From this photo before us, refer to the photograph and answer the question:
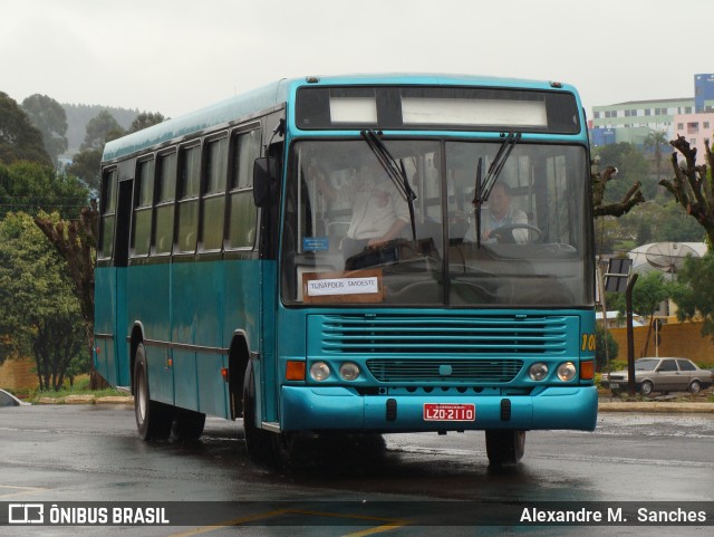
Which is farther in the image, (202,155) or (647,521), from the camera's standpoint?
(202,155)

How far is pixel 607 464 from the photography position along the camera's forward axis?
47.8 ft

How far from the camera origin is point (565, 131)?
13.3 meters

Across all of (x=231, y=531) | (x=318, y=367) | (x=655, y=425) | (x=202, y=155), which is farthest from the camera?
(x=655, y=425)

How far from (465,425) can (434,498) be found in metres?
1.01

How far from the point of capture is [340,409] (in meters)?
12.5

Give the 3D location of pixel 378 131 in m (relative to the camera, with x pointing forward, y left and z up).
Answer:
(12.95, -0.17, 1.06)

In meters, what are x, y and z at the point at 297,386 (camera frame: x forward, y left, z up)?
(12.71, 0.45, -0.90)

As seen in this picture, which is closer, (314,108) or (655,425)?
(314,108)

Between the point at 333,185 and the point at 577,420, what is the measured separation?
8.52 ft

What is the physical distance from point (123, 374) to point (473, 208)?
759cm

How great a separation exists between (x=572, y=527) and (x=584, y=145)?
4088mm

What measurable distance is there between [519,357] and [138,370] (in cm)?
679

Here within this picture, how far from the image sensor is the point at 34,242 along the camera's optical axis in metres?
73.3

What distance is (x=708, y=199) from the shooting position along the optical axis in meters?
36.1

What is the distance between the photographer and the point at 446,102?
520 inches

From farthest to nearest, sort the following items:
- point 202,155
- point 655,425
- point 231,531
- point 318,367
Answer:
point 655,425
point 202,155
point 318,367
point 231,531

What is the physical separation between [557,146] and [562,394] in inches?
77.3

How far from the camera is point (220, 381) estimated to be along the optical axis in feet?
48.9

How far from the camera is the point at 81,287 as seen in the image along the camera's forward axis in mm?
44500

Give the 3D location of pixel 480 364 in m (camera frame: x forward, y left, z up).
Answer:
(12.73, -0.94, -0.73)

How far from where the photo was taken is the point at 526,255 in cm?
1295

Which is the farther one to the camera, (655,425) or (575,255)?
(655,425)
